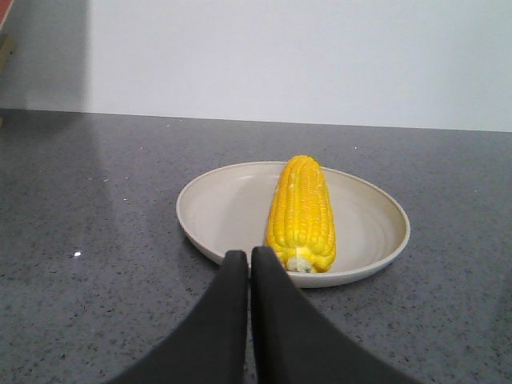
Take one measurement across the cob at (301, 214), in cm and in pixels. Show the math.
Real size ≈ 4.8 cm
Edge pixels: (269, 214), (333, 214)
Size in the image = 333 - 269 = 64 px
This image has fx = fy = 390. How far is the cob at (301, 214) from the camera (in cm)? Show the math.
Depth = focal length · real size / size in the image = 390 · 4.8 / 64 = 29.2 cm
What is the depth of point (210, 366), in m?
0.062
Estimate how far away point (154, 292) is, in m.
0.264
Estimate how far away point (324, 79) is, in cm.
62.5
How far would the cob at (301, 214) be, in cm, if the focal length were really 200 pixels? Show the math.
Depth = focal length · real size / size in the image = 200 · 4.8 / 64 = 15.0 cm
